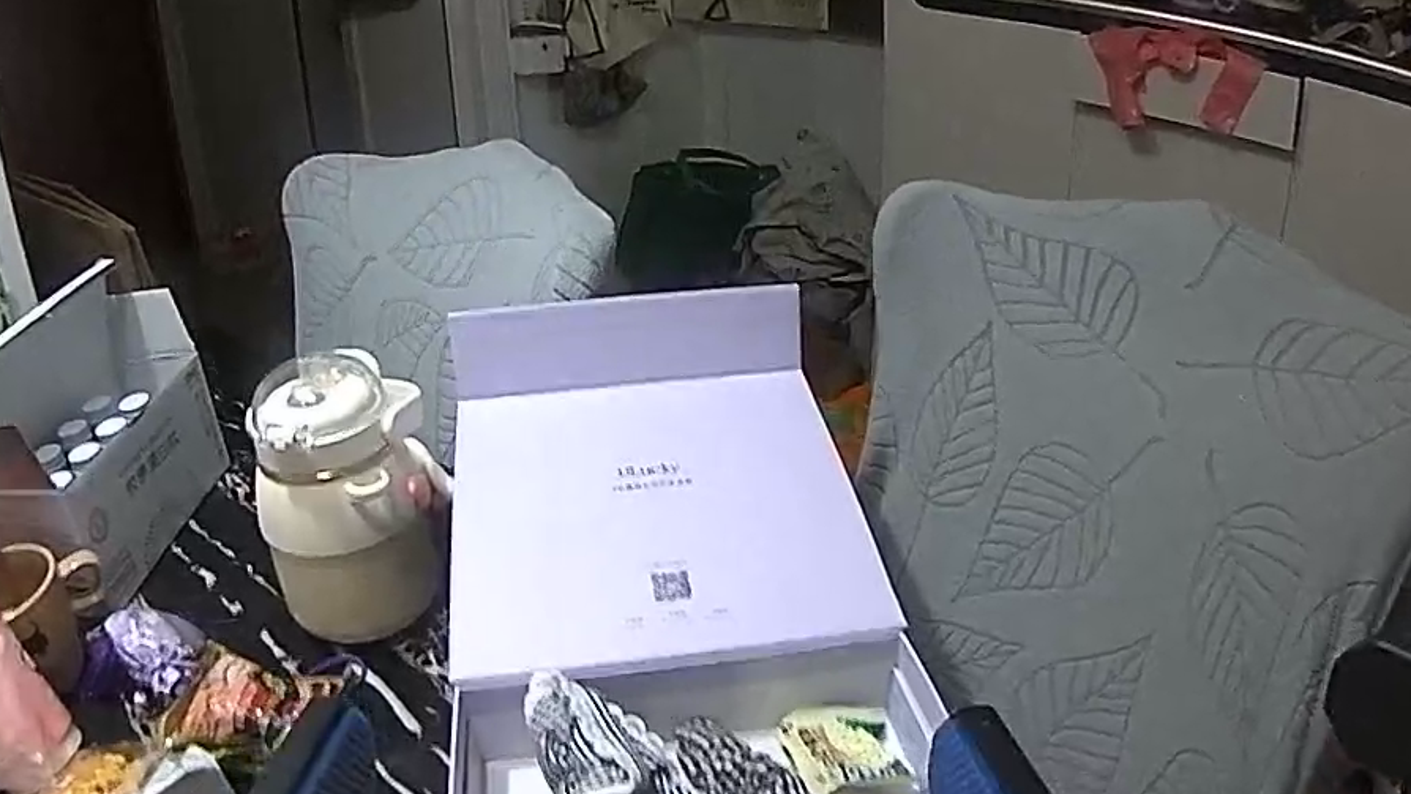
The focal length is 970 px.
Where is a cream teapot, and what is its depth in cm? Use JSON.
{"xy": [338, 510], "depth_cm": 50.2}
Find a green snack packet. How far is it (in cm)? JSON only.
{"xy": [845, 749], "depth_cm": 45.0}
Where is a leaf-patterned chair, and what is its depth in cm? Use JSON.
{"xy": [1148, 498], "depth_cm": 58.5}
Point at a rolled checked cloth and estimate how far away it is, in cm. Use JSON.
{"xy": [744, 779], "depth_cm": 40.1}
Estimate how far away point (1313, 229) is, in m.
1.214
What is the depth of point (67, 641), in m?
0.510
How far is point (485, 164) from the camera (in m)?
0.780
